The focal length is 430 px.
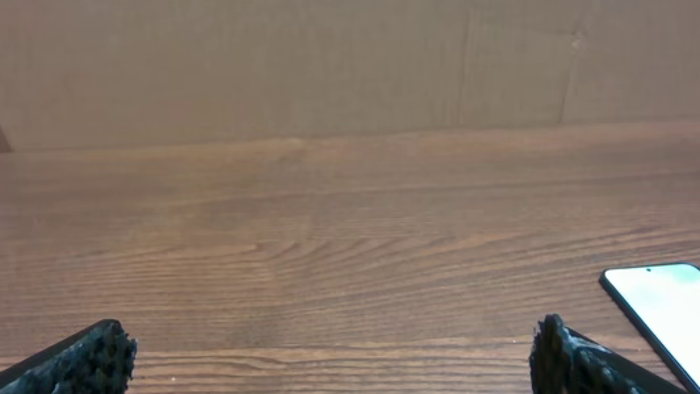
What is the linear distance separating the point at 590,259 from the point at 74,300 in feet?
1.432

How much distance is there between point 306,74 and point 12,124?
44.8 cm

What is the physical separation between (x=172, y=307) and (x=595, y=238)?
37.1cm

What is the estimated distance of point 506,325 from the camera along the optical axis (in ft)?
1.016

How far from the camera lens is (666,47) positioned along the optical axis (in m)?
0.572

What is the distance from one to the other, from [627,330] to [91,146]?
2.274ft

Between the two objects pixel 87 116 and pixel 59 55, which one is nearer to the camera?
pixel 59 55

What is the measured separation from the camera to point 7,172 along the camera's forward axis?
22.51 inches

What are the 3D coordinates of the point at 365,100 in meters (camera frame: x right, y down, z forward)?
(0.022, -0.136, 0.602)

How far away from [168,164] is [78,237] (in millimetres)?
164

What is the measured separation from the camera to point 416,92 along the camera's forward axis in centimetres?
59.8

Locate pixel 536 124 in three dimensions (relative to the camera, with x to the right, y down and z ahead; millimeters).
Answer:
(269, -105, 621)

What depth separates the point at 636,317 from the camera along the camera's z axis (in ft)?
0.996

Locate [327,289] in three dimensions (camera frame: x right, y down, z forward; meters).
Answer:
(-0.018, 0.075, 0.349)

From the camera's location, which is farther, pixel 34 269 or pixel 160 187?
pixel 160 187

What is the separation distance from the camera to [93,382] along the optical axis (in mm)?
81

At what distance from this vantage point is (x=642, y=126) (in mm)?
595

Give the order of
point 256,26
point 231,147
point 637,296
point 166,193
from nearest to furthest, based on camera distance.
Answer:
1. point 637,296
2. point 166,193
3. point 256,26
4. point 231,147

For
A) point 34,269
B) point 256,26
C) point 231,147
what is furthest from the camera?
point 231,147

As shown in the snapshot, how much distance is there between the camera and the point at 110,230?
1.430 feet

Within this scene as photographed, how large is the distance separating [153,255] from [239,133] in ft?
0.894

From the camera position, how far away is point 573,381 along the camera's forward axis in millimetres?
84
